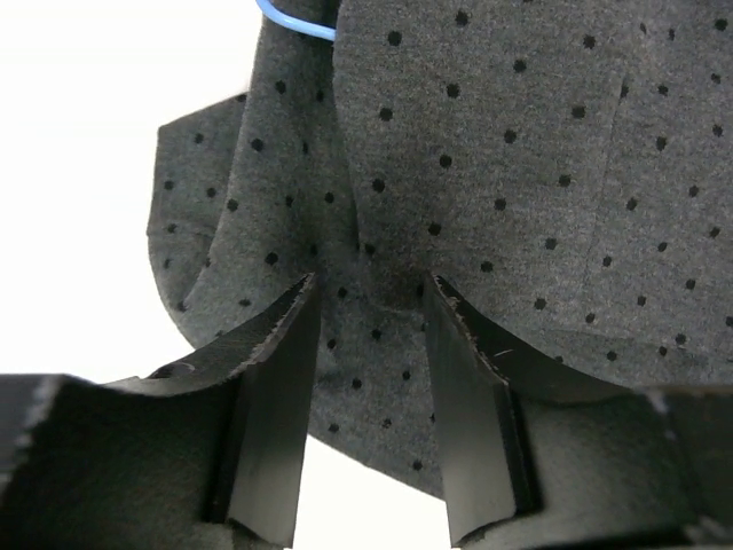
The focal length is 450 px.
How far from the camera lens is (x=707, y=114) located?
0.154m

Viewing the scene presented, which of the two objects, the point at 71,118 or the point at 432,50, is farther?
the point at 71,118

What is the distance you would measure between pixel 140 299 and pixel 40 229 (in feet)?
0.176

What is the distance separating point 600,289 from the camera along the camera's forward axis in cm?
16.3

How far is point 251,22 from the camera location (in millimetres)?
212

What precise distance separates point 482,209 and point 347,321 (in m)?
0.068

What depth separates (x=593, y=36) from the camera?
0.139 meters

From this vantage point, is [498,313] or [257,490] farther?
[498,313]

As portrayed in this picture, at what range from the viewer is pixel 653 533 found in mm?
39

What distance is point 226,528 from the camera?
0.072m

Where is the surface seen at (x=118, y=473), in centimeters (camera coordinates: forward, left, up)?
(4.8, 2.5, -2.0)

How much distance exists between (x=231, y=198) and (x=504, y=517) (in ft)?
0.442

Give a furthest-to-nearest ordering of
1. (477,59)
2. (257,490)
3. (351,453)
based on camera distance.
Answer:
(351,453) > (477,59) > (257,490)

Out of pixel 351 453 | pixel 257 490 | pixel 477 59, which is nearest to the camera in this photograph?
pixel 257 490

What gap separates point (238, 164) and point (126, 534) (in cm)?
13.3

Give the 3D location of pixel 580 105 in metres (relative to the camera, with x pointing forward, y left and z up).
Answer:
(0.143, -0.071, 0.056)

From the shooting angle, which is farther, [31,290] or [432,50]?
[31,290]

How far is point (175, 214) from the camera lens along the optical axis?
0.639 ft

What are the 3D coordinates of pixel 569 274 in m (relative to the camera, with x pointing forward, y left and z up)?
(0.158, -0.075, 0.002)

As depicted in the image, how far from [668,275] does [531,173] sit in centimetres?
6.7

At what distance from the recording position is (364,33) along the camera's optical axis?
0.472 ft

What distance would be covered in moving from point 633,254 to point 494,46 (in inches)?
3.51

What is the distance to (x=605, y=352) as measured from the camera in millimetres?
176
